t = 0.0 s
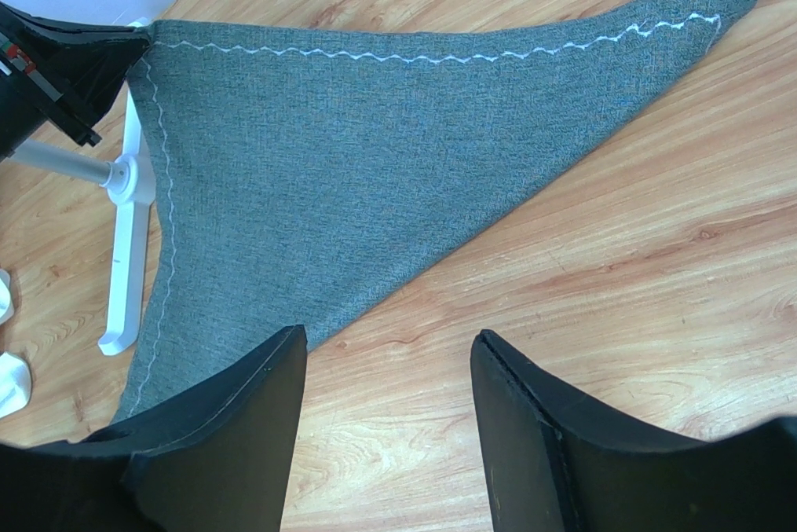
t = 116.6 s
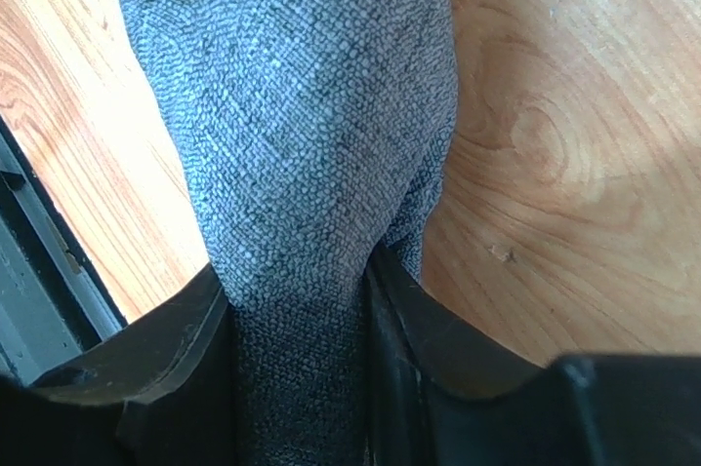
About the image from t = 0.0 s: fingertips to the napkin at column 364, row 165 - 0.291 m
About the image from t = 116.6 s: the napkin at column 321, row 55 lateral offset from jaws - Right 0.003 m
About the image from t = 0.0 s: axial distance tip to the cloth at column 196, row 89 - 0.339 m
